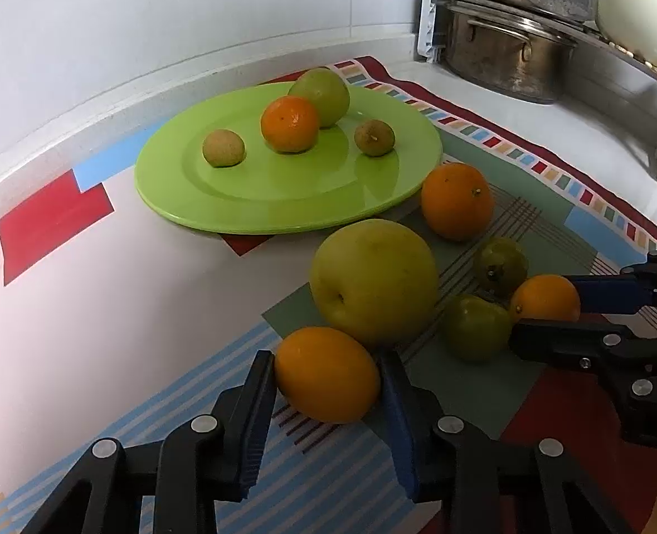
Please tell me whether the point at <211, 383> or the point at <315, 127> is farther from the camera.
Options: the point at <315, 127> | the point at <211, 383>
the point at <315, 127>

Can you tell how far the point at <350, 291> is from the camera?
Options: 4.5 in | 2.3 in
4.5 in

i need the depth for the point at <404, 64>
Options: 16.7 in | 27.5 in
16.7 in

i need the depth for the point at <58, 324>
Options: 2.8 in | 1.4 in | 5.7 in | 11.6 in
5.7 in

Please estimate how far the point at <268, 464> lies from the point at <120, 446>.
Options: 1.7 in | 1.2 in | 0.8 in | 2.3 in
2.3 in

What distance separates the point at <120, 446> from the camera?
Options: 5.1 in | 2.5 in
2.5 in

How long would a straight line from the point at <58, 324> to the point at <404, 64> be?
Options: 19.7 in | 28.9 in | 13.4 in | 42.4 in
19.7 in

